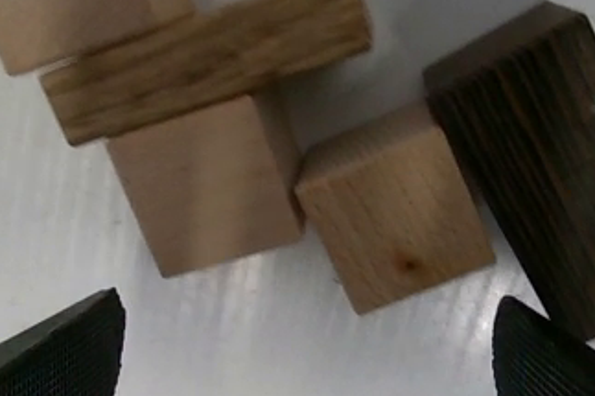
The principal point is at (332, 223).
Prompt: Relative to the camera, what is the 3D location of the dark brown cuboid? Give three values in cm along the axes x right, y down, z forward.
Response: (4.2, -1.0, 12.9)

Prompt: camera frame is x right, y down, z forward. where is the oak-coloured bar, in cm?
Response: (-2.2, -2.9, 12.6)

